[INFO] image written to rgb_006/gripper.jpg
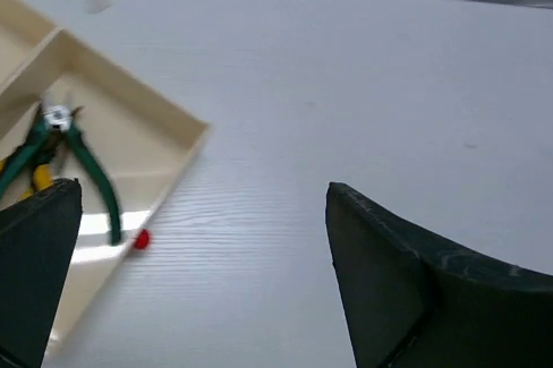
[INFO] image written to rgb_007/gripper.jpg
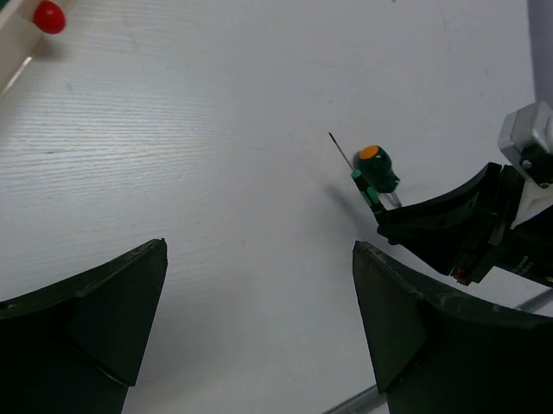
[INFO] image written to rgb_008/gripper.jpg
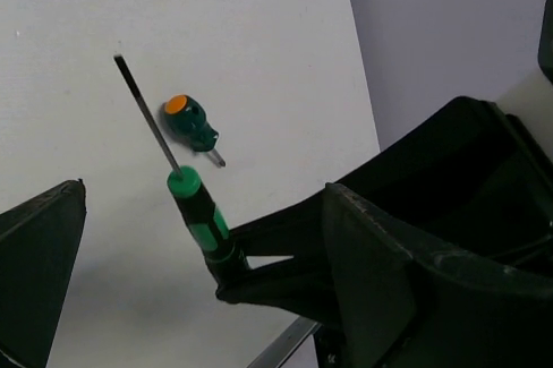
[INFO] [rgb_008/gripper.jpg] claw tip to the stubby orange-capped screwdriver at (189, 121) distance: 248 millimetres
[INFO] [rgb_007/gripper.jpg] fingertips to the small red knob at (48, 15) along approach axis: 147 millimetres
